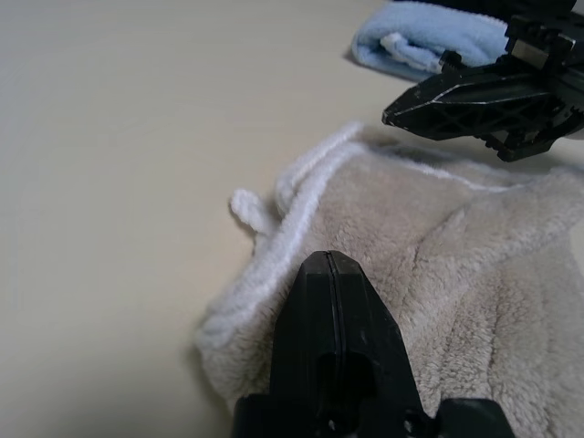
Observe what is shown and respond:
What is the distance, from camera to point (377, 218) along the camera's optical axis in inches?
5.83

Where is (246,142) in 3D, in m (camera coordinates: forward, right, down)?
(0.239, -0.030, -0.053)

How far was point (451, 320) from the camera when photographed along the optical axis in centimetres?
12.9

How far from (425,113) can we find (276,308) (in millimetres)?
125

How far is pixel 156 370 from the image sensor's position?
13.7cm

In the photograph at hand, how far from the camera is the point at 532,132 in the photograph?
194 millimetres

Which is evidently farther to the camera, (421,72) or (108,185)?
(421,72)

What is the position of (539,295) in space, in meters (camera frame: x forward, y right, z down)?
(0.140, 0.098, 0.028)

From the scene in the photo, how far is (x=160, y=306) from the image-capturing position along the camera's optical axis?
0.516ft

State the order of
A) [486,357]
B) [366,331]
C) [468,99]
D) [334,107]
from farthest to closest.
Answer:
[334,107] > [468,99] > [486,357] > [366,331]

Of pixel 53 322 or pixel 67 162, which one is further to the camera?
pixel 67 162

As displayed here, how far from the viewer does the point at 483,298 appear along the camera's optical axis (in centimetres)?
13.7

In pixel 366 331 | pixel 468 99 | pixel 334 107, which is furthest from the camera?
pixel 334 107

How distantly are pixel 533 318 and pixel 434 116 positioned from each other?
0.101 m

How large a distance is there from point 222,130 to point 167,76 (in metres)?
0.091

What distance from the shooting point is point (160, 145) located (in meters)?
0.232

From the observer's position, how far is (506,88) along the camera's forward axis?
176 millimetres

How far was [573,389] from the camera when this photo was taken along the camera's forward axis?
11.7 centimetres

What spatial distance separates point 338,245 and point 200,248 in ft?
0.250

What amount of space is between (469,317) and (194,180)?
0.518 ft

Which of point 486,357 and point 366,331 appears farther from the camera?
point 486,357

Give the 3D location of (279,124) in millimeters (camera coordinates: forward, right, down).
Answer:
(256, -8, -70)

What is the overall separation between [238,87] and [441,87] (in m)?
0.166
